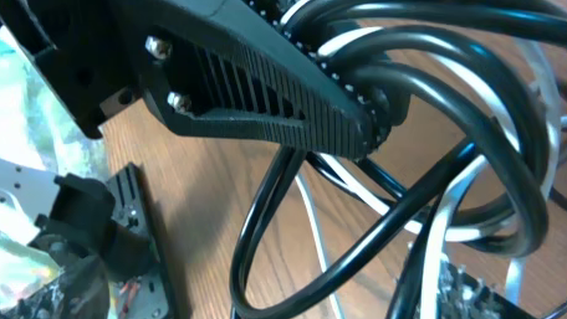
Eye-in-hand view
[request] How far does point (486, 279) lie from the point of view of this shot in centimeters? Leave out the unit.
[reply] 33.8
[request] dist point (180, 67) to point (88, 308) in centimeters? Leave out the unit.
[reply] 6.7
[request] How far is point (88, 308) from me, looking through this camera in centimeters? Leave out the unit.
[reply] 7.7
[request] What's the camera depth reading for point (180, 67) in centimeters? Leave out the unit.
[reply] 11.3
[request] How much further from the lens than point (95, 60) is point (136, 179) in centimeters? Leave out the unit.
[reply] 49.6
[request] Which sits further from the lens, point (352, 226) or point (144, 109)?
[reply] point (144, 109)
